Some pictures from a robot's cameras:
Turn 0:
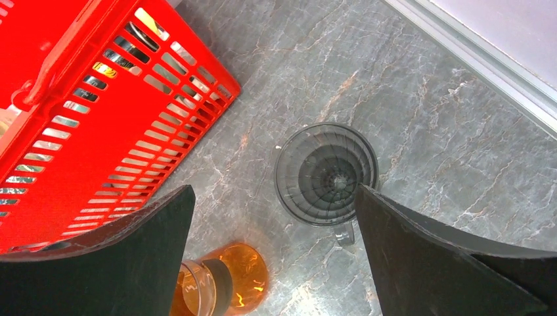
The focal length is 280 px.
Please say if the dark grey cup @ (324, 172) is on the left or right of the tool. Right, judging by the image.
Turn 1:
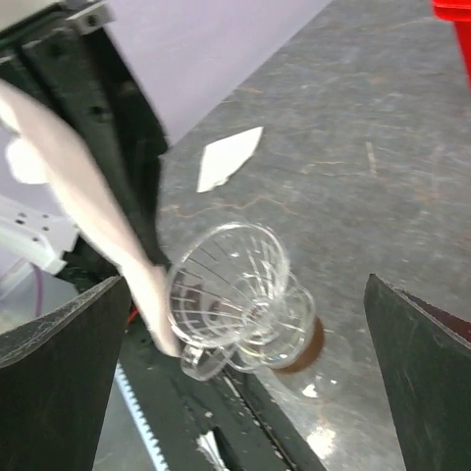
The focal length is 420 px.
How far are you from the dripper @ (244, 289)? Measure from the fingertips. 0.227 m from the fingertips.
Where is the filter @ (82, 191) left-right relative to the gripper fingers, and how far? About 0.074 m to the left, I think.
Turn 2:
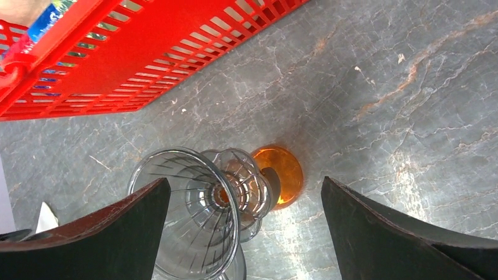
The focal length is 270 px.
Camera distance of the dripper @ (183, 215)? It's about 0.253 m away.
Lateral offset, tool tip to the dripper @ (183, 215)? 0.058 m to the left, roughly.
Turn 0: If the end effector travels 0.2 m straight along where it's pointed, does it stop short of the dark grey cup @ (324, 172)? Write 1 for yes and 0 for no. 0
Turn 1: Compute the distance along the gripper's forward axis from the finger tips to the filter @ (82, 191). 0.057 m from the fingertips.
